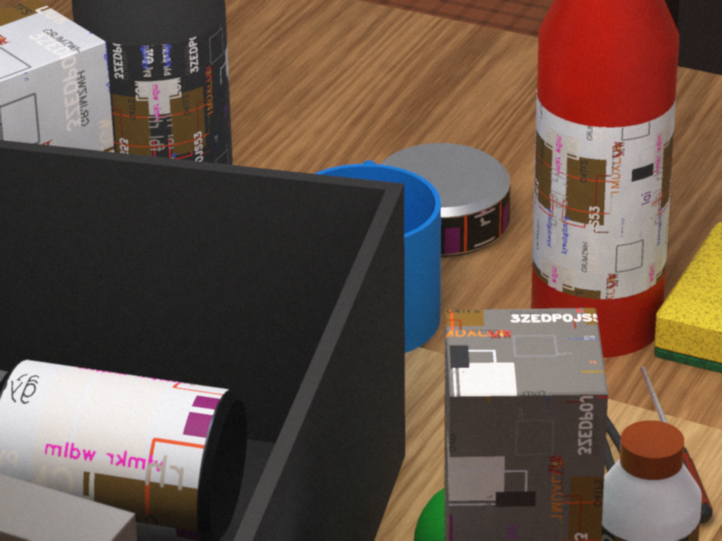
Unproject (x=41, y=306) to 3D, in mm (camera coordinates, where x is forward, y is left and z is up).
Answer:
(1395, 170, -19)

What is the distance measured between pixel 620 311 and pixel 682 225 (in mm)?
153

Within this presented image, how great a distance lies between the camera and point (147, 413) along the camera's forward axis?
1.206 metres

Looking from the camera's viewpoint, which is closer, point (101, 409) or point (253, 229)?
point (101, 409)

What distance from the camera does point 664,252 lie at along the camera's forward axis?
1.473m

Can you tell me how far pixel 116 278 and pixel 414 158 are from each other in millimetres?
290

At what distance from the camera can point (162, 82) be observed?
1.484 m

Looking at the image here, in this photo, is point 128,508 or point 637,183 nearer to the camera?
point 128,508

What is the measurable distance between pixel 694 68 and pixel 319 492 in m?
1.226

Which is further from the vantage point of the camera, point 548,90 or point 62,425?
point 548,90

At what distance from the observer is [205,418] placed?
47.34 inches

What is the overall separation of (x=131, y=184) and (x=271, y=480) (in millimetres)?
280

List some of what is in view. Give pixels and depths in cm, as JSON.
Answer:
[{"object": "bottle", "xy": [650, 488], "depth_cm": 123.0}]

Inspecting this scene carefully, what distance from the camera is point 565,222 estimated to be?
144.3 centimetres

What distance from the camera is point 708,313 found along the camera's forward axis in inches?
57.70

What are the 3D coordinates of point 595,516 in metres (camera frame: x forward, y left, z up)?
(1.137, -0.102, -0.107)

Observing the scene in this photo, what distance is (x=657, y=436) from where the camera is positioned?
4.052ft

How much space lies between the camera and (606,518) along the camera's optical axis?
1.243 m
